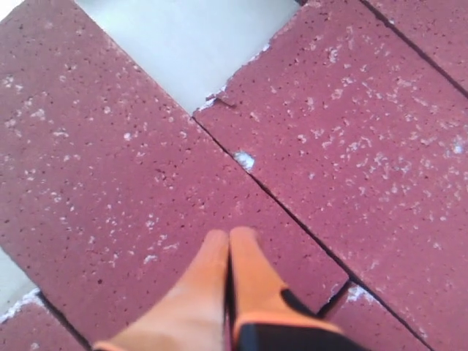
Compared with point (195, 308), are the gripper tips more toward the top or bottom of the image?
top

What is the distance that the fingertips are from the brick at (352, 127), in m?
0.119 m

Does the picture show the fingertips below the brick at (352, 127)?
yes

